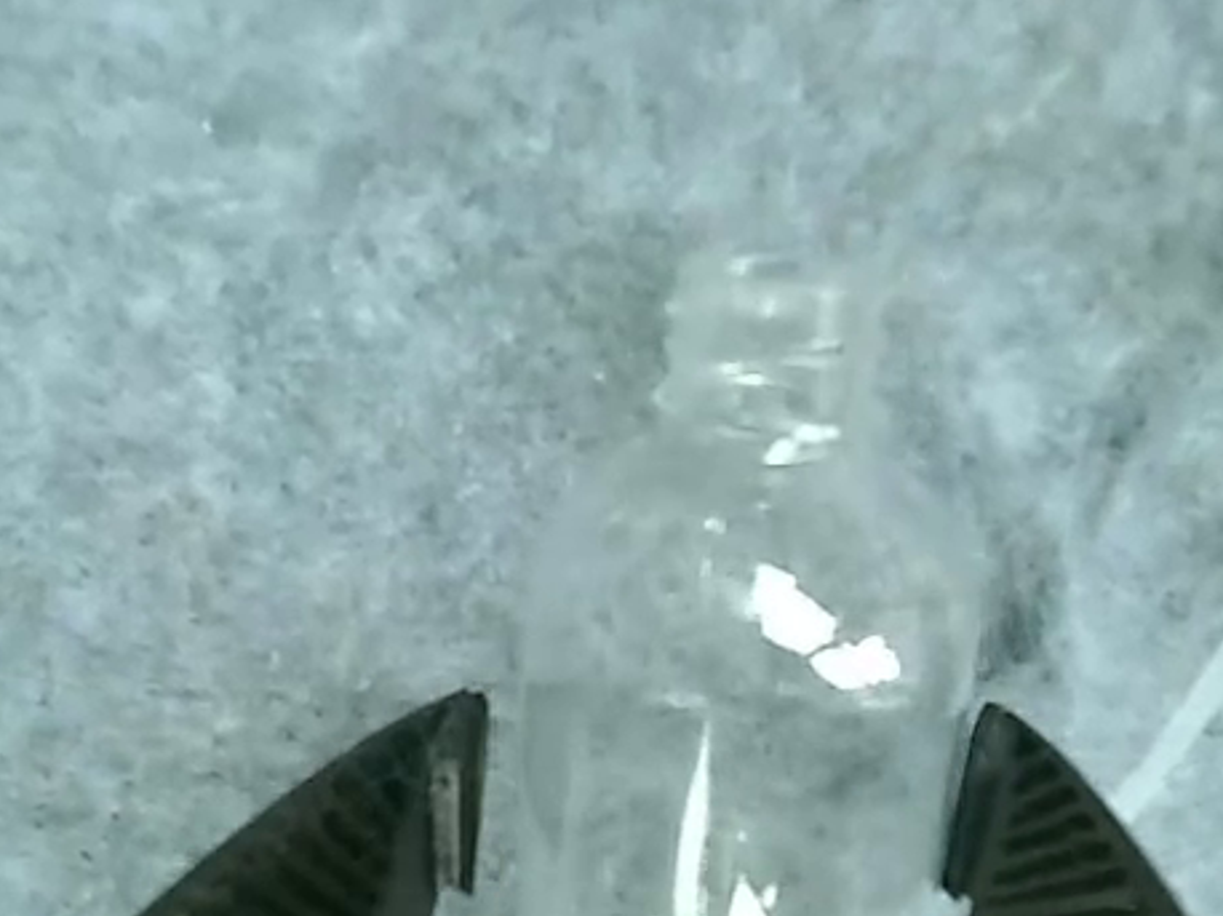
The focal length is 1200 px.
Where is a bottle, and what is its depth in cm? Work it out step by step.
Position in the image: (751, 639)
Opposite edges: (522, 700), (965, 706)
Size in pixels = √((965 − 522)² + (706 − 700)²) = 443 px
True size ≈ 4.7 cm
Depth = focal length × true size / size in pixels = 1200 × 4.7 / 443 = 12.7 cm
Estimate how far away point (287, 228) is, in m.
0.12
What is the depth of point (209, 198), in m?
0.12
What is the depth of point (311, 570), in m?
0.13
